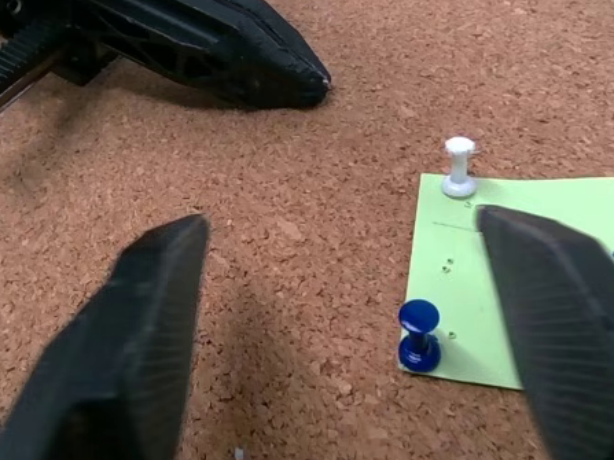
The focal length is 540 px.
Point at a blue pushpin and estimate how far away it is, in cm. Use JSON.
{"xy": [419, 316], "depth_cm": 9.8}
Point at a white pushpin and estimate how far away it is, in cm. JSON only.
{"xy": [459, 186], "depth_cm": 12.5}
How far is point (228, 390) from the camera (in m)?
0.101
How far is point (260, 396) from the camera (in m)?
0.100
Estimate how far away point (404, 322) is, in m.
0.097
